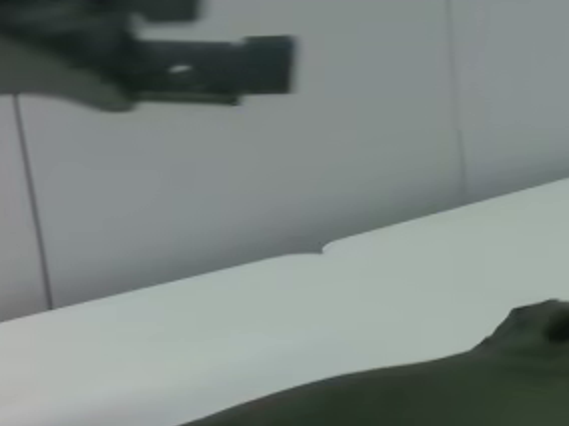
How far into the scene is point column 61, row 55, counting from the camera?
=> About 0.490 meters
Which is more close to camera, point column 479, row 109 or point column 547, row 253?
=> Point column 547, row 253
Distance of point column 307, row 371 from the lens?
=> About 0.652 meters
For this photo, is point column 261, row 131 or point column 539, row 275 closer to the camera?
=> Point column 539, row 275
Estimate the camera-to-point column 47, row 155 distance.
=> About 0.876 meters
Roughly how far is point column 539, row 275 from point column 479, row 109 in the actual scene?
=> About 0.312 meters
